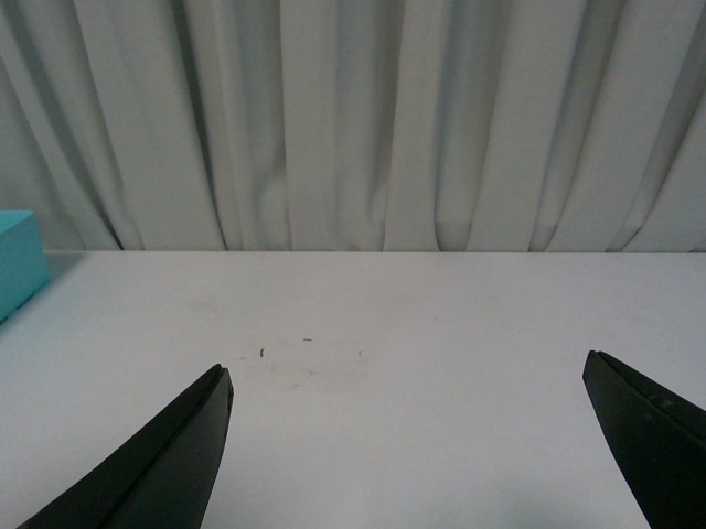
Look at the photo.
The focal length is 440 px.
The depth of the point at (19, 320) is 543 millimeters.
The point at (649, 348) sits 489 millimeters from the camera.
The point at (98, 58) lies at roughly 494 millimeters from the camera.
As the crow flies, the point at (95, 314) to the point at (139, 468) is 565 millimeters.
